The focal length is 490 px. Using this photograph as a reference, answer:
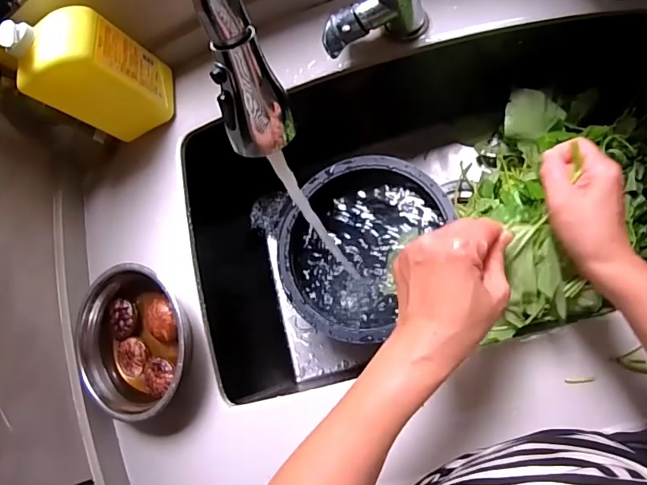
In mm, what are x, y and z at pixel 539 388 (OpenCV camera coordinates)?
(206, 138, 424)

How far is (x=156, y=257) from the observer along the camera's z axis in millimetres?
596

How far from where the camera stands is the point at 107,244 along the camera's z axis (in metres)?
0.631

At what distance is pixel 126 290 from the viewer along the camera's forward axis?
587mm

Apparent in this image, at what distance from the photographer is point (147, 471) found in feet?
1.799

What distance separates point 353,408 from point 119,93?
456 mm

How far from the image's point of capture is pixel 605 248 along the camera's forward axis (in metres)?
0.306

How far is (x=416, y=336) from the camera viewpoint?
30.7 cm

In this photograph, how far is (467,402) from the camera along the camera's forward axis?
445 mm

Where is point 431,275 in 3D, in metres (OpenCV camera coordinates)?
(0.068, 0.021, 0.306)

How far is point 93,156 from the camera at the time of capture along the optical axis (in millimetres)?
639

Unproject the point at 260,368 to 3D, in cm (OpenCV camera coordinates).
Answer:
(-9.6, 17.9, 70.2)

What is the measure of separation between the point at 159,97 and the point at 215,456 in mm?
437

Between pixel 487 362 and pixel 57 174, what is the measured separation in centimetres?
60.3

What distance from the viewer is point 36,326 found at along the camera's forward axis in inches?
21.76
